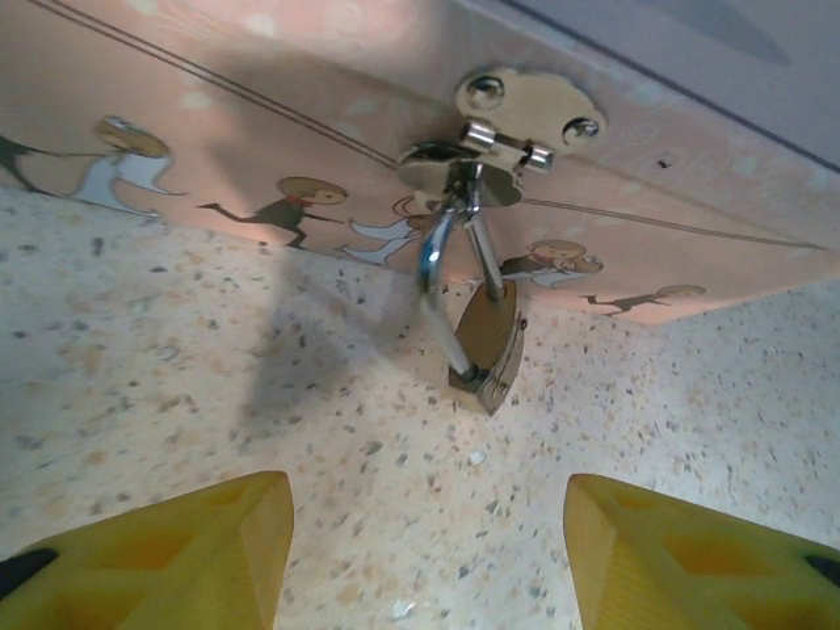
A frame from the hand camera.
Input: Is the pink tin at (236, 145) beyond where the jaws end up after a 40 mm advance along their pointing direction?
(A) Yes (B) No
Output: (B) No
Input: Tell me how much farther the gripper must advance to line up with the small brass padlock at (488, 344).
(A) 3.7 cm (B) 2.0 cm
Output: (A) 3.7 cm
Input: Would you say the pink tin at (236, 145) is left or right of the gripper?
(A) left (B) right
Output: (A) left
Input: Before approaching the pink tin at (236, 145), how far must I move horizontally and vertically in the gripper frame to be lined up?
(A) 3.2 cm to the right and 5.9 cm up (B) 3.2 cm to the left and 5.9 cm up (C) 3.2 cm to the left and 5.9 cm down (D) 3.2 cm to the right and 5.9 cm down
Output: (B) 3.2 cm to the left and 5.9 cm up
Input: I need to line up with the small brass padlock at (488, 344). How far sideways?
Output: 1.4 cm to the right.
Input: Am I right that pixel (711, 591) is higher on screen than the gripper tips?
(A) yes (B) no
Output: (B) no
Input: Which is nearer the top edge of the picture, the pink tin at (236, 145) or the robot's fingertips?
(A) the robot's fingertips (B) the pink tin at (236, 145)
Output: (B) the pink tin at (236, 145)
